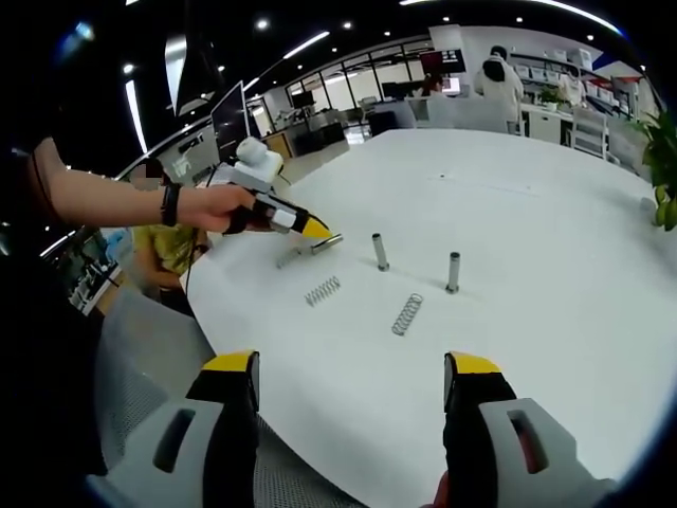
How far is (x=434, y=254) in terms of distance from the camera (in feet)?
1.025

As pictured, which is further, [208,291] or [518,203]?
[208,291]

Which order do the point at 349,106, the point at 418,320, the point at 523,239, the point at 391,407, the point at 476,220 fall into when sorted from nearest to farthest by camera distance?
the point at 391,407
the point at 418,320
the point at 523,239
the point at 476,220
the point at 349,106

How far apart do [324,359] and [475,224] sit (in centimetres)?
31.3

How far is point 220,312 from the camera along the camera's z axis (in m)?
0.345

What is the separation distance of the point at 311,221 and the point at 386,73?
20.518 feet

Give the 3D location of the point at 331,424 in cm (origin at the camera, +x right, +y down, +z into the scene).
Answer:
(-1.7, 16.3, 17.7)

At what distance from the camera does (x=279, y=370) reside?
0.238m

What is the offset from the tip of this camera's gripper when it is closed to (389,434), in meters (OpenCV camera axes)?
(0.034, 0.099, 0.032)

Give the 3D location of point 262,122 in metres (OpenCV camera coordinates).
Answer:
(-2.207, -3.526, 4.700)

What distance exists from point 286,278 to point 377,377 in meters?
0.225

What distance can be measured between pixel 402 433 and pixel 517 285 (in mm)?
222

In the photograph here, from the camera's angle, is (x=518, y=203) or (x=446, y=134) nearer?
(x=518, y=203)

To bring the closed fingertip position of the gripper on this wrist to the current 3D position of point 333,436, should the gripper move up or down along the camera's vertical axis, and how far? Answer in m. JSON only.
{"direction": "down", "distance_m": 0.110}

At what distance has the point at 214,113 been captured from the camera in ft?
1.919

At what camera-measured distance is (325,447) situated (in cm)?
15.9

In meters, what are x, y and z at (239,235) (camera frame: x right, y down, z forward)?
(-0.298, -0.065, 0.561)

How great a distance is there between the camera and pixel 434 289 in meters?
0.268

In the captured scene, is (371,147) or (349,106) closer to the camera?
(371,147)

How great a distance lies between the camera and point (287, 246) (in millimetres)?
440

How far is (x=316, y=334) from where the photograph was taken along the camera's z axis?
10.47 inches

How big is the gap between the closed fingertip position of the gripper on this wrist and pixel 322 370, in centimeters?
12.5

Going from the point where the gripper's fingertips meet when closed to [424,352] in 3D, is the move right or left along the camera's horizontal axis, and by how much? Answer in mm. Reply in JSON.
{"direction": "right", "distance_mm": 76}

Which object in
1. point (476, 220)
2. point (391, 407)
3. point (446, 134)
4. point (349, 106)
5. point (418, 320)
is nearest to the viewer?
point (391, 407)

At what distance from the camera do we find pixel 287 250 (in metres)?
0.429

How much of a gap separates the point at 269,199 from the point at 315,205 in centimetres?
25.0

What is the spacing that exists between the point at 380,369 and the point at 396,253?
18.0cm
